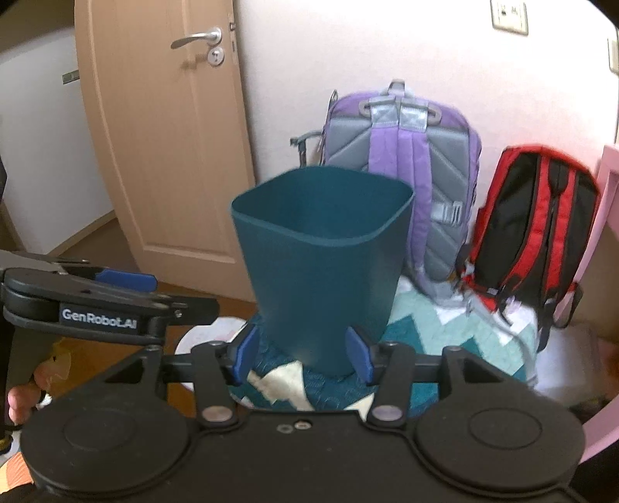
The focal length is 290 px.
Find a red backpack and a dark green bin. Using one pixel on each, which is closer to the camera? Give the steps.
Red backpack: pixel (534, 224), depth ≈ 44.9 cm
Dark green bin: pixel (308, 269), depth ≈ 32.8 cm
Depths: 32.8 < 44.9
Closer: dark green bin
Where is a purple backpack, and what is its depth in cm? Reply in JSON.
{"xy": [392, 133], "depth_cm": 45.9}
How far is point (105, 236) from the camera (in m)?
1.859
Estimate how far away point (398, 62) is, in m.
0.519
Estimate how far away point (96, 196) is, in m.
1.935
